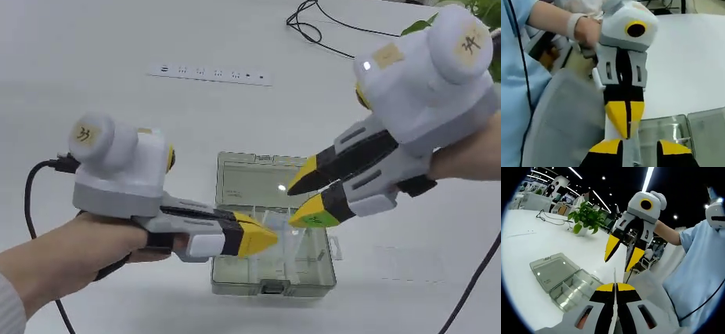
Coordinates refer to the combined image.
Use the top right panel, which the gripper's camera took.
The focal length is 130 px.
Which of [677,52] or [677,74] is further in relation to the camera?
[677,52]

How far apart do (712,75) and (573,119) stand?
41.8 centimetres

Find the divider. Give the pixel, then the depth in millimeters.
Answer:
(635, 155), 254 millimeters

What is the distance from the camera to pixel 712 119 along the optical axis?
8.40 inches

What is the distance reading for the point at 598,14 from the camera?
1.151m

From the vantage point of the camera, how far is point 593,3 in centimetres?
109.0

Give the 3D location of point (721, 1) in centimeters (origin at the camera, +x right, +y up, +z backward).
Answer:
(323.0, 272.0, -233.9)

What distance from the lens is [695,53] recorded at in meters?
0.380

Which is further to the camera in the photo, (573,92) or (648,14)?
(573,92)

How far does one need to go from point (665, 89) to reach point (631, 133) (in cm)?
22.9

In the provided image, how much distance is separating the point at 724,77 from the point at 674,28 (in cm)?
33.7

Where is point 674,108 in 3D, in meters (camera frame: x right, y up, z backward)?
(0.154, -0.063, -0.292)

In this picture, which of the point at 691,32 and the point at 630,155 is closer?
the point at 630,155

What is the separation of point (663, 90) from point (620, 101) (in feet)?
0.732

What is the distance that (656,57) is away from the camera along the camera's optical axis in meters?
0.422

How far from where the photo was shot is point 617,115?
0.479 ft

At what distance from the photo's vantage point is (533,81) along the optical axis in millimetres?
240

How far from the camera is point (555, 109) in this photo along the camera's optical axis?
0.886ft
